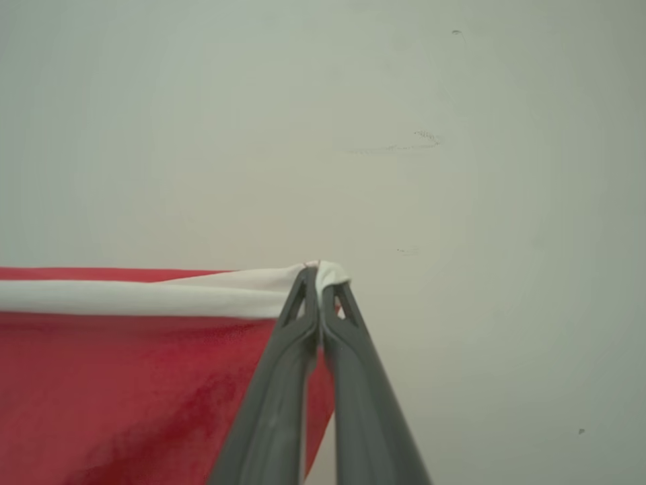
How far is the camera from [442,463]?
0.313 metres

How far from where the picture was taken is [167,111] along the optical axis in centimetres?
44.0

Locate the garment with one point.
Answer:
(69, 376)

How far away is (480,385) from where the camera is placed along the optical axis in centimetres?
32.0

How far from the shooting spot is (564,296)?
1.136 feet

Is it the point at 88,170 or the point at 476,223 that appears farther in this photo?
the point at 88,170

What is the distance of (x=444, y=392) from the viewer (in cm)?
32.5

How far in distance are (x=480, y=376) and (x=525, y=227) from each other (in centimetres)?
17.7

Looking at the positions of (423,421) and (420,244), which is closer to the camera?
(423,421)

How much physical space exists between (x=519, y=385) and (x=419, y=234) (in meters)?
0.192

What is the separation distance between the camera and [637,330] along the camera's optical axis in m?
0.310

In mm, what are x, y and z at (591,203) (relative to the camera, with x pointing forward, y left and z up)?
(361, -305, 45)

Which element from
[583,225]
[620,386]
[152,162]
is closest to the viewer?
[620,386]

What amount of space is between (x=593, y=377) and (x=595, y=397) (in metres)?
0.020

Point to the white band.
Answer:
[103, 297]

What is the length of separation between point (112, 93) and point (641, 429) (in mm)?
724

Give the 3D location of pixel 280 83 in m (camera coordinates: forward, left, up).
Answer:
(0.437, 0.054, 0.203)

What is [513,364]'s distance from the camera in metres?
0.320

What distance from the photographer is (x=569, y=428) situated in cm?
30.1
